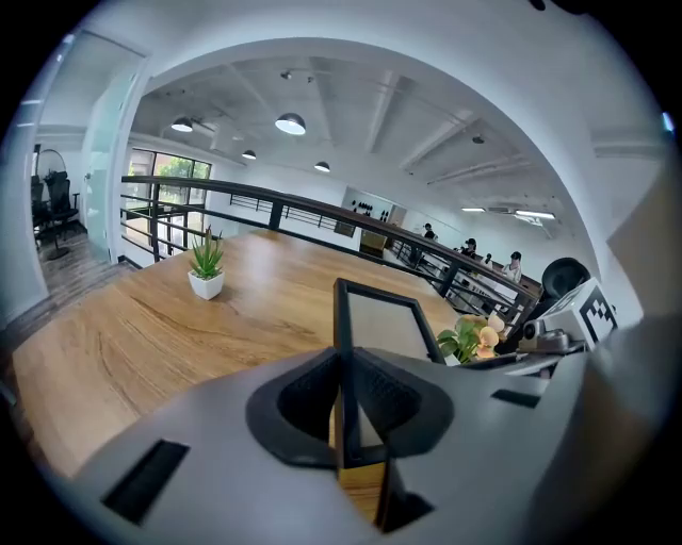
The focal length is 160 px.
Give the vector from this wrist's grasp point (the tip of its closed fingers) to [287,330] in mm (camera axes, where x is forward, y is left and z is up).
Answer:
(151, 102, -52)

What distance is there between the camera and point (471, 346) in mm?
191

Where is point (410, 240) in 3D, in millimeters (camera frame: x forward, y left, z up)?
(929, -425, 185)

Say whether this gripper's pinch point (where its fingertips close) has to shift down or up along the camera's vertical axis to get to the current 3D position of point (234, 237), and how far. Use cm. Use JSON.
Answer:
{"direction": "up", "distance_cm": 18.3}

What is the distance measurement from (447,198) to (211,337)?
695.9 centimetres

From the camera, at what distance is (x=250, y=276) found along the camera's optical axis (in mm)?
373

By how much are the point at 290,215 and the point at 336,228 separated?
180.6 centimetres

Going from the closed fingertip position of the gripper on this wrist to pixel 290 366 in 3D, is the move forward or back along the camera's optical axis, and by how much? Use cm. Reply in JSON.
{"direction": "back", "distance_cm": 3.2}

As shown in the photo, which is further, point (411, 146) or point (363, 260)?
point (411, 146)

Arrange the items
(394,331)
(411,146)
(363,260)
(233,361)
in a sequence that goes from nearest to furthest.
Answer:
(394,331) → (233,361) → (363,260) → (411,146)

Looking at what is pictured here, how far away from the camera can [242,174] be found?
4.965 metres

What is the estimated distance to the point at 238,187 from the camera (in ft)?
2.806

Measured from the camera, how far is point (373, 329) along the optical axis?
13.7 cm

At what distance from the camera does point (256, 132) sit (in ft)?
12.280

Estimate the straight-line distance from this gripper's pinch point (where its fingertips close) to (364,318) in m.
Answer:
0.035

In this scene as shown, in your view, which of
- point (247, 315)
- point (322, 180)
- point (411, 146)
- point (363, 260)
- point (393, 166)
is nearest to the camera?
point (247, 315)

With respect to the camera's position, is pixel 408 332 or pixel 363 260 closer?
pixel 408 332

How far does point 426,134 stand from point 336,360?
4.672 m

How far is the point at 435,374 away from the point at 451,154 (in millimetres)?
5033

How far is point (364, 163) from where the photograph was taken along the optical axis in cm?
478.4

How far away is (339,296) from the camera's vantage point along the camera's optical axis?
0.472 feet

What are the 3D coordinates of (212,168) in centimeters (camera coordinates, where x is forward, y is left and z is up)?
(400.4, 434.7, 343.8)

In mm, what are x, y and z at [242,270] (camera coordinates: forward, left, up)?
(379, 257, -2)

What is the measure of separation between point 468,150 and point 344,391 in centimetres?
477.6

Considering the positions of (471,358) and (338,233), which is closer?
(471,358)

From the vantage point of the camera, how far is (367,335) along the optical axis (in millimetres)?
131

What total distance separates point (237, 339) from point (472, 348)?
14.12 inches
